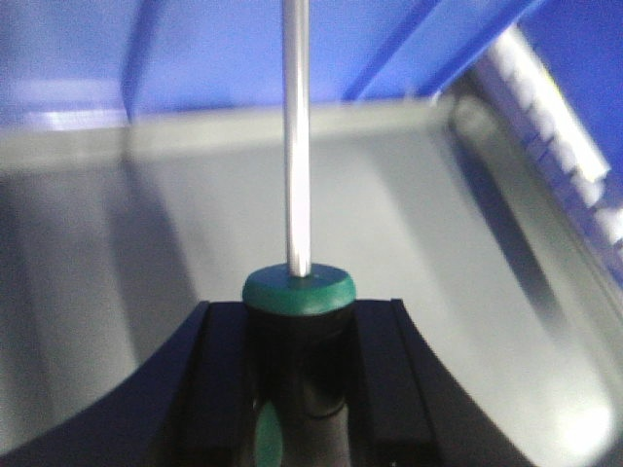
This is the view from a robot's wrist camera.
depth of the point at [382, 367] (inches)	3
direct distance the point at [122, 179]–the point at [382, 367] (inches)	7
larger camera distance the point at [122, 179] or the point at [69, 38]	point at [122, 179]
the point at [493, 357] camera distance (inches)	11
the point at [234, 208] depth (from camera) (inches)	10
